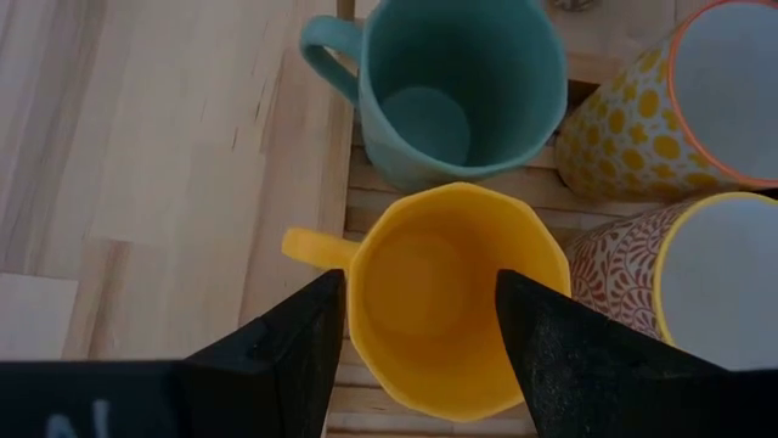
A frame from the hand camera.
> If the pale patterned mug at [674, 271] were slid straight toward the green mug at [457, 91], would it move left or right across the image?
Left.
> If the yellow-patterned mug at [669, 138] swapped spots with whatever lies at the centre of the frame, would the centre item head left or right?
Right.
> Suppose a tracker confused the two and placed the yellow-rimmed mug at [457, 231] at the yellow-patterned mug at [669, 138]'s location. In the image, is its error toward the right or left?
Right.
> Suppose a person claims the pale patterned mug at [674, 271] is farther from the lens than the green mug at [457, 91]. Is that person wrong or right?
Wrong.
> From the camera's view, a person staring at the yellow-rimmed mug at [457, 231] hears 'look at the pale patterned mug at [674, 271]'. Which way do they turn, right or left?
Right.
